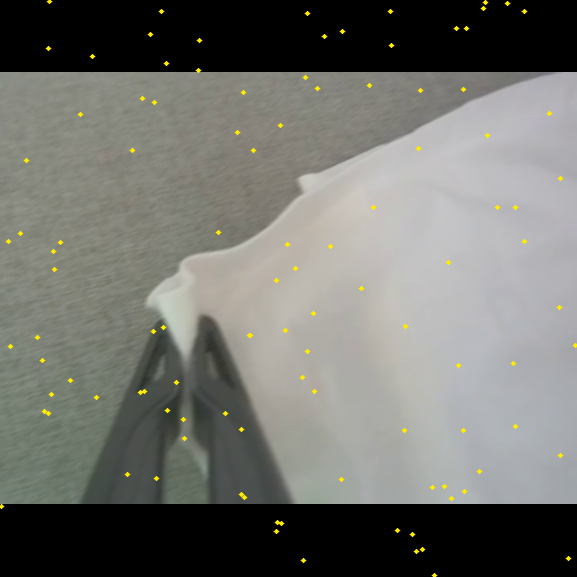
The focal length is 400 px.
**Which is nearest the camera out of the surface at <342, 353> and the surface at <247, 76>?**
surface at <342, 353>

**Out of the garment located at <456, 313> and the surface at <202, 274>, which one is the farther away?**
garment located at <456, 313>

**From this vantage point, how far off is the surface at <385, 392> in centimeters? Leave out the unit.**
15.2

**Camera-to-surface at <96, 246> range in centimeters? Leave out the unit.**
14.0

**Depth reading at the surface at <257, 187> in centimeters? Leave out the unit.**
16.7

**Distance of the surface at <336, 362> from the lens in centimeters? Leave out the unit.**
15.0

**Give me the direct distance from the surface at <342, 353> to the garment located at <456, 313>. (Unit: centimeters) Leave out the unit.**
4.9

